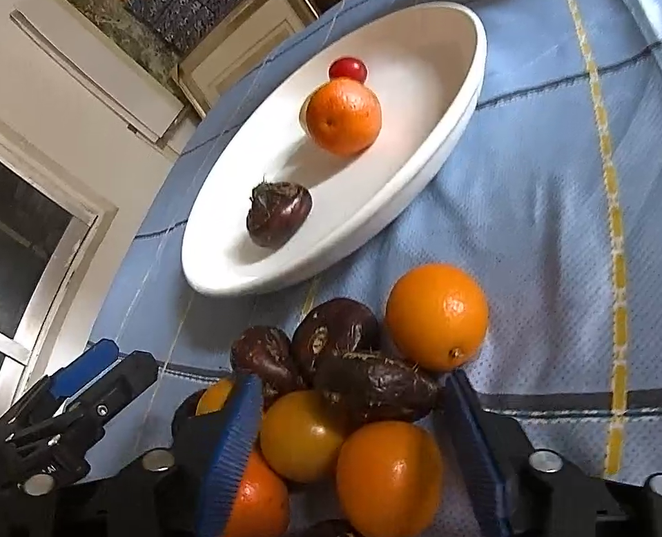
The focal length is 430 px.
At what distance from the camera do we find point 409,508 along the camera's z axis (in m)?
0.106

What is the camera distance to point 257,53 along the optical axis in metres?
1.235

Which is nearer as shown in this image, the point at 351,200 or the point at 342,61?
the point at 351,200

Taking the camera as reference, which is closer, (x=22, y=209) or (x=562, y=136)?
(x=562, y=136)

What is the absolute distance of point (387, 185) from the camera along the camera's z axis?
0.557 feet

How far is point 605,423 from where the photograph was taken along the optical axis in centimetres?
10.1

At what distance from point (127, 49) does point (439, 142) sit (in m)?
1.639

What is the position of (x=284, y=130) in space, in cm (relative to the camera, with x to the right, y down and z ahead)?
(-4.3, -12.4, 36.7)

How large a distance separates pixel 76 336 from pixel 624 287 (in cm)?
139.1

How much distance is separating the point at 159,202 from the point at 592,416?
617 mm

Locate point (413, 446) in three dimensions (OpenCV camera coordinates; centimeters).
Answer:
(2.4, 5.2, 11.4)

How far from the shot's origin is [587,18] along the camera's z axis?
19.2cm

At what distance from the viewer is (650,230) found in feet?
0.387

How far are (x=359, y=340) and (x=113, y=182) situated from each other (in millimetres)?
1429

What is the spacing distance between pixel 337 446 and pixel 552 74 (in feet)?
0.695

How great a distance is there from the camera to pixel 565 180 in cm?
15.5

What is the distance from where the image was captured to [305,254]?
0.604ft

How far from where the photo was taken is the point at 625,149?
0.140m

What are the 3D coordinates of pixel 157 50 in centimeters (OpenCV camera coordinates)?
(-70.0, -86.1, 142.9)

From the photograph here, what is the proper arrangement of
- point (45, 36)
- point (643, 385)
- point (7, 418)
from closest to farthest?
point (643, 385), point (7, 418), point (45, 36)

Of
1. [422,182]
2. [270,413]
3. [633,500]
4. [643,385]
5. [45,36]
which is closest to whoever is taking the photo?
[633,500]

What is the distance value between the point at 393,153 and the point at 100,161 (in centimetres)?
138.7

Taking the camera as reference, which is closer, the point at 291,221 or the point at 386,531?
the point at 386,531
